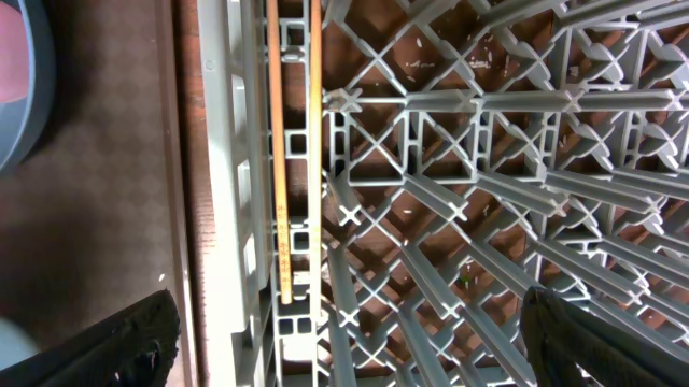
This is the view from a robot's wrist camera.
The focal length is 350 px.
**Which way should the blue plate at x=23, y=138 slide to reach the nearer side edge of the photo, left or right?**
left

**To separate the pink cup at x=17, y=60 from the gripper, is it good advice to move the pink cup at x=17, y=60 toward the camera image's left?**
yes

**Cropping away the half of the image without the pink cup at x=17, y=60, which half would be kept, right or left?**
left

